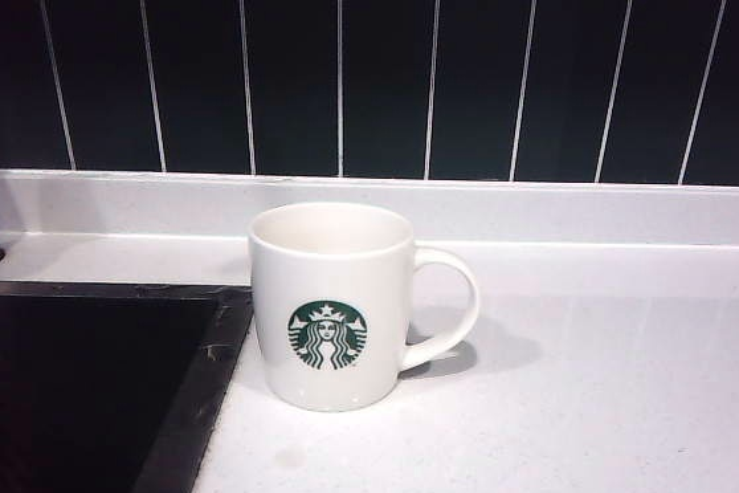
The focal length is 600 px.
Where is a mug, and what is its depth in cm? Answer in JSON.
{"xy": [334, 264], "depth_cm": 27.6}
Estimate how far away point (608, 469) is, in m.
0.288
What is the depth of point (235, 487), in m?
0.270
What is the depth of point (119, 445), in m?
0.474
